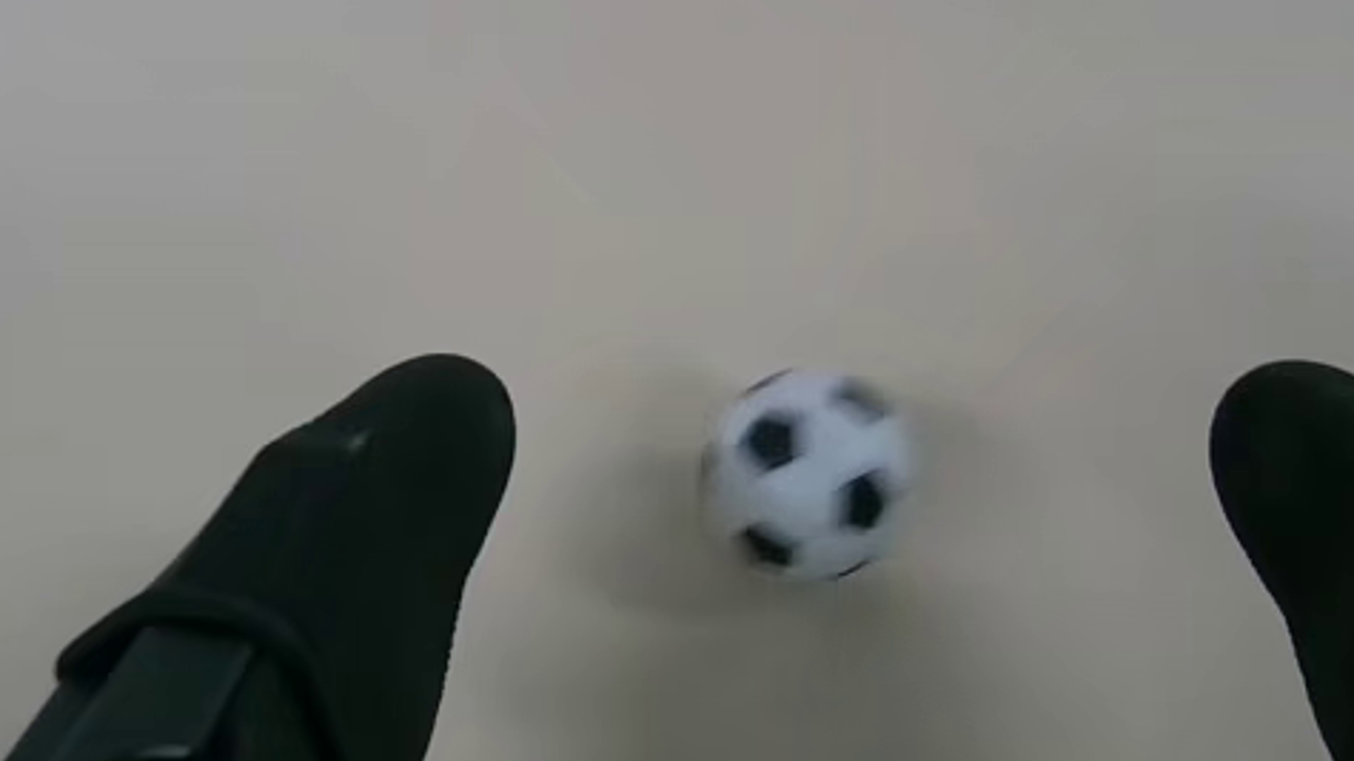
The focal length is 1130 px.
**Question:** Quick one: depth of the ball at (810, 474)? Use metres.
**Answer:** Approx. 0.117m.

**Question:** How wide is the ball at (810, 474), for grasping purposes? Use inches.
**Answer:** Approx. 0.8in.

